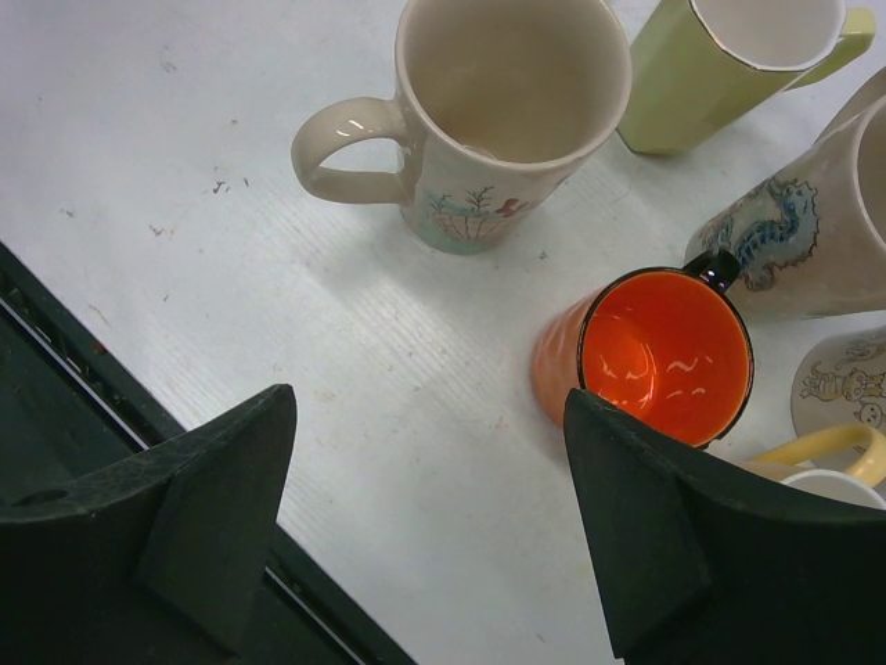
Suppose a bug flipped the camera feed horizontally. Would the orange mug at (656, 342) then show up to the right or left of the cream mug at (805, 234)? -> Right
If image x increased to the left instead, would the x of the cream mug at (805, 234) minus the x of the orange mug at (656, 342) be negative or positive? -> Negative
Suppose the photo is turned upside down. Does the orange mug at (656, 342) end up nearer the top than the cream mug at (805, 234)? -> Yes
